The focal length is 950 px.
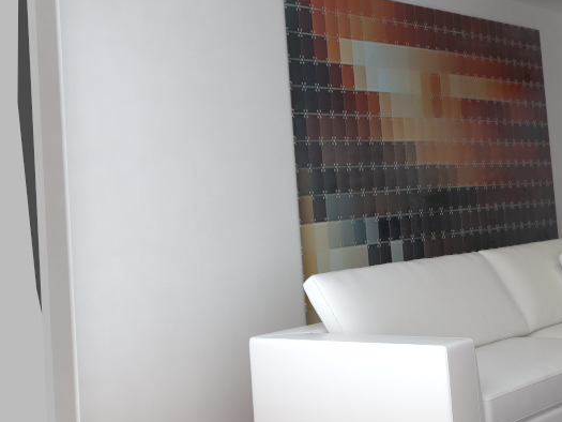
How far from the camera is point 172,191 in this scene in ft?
14.1

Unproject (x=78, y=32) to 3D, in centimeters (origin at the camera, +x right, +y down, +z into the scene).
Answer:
(-85, -75, 398)

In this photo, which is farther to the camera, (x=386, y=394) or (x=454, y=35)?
(x=454, y=35)

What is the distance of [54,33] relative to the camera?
3654mm

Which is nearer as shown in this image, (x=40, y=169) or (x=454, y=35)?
(x=40, y=169)

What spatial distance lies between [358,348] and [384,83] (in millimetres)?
2330

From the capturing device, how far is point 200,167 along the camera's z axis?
443cm

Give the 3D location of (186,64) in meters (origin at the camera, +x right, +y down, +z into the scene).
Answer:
(-0.44, -0.68, 4.40)

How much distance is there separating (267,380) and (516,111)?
347 cm

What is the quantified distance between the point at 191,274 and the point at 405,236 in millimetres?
1632

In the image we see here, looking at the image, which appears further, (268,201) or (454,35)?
(454,35)

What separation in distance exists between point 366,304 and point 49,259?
1292mm

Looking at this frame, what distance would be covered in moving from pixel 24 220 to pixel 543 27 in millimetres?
3989

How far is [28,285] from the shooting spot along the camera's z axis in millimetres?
5529

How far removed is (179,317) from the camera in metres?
4.30

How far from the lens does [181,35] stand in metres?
4.39

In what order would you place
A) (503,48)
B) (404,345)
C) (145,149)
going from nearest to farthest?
(404,345)
(145,149)
(503,48)

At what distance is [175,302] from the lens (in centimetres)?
429

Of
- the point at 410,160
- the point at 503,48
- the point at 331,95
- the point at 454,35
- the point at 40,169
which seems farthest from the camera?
the point at 503,48

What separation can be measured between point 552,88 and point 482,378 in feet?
12.8

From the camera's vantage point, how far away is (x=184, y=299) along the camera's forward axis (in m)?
4.33

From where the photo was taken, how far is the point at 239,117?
15.2ft

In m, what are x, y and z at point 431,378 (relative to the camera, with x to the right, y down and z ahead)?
(0.52, 0.58, 3.32)
